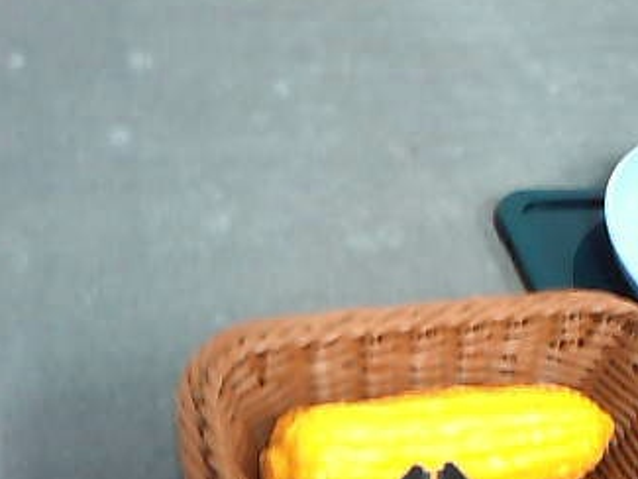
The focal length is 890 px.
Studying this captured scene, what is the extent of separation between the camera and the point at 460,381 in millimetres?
357

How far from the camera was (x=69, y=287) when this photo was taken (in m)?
0.421

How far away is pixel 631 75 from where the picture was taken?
633 millimetres

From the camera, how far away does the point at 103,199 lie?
1.533 ft

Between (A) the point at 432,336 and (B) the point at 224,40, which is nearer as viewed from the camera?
(A) the point at 432,336

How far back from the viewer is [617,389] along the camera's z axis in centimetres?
36.0

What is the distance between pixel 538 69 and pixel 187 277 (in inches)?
12.54

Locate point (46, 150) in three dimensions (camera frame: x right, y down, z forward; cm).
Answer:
(-13.9, -4.6, 49.0)

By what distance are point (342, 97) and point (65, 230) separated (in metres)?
0.195

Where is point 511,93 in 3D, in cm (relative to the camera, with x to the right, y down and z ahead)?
(12.9, -9.9, 59.2)

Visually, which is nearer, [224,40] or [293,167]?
[293,167]

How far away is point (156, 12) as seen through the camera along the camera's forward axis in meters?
0.605

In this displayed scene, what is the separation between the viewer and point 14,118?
504 millimetres

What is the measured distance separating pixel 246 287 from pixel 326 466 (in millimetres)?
152

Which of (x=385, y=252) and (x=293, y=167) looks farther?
(x=293, y=167)

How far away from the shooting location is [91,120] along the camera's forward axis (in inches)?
20.14

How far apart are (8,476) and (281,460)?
11.2cm

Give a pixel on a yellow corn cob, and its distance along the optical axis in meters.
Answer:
(438,446), 0.306 meters
